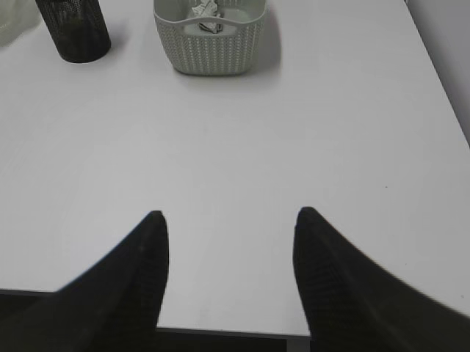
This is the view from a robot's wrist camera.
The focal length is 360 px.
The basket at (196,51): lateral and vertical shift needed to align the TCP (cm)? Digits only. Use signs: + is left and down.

(4.0, -1.1)

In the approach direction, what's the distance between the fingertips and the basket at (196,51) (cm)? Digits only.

38.7

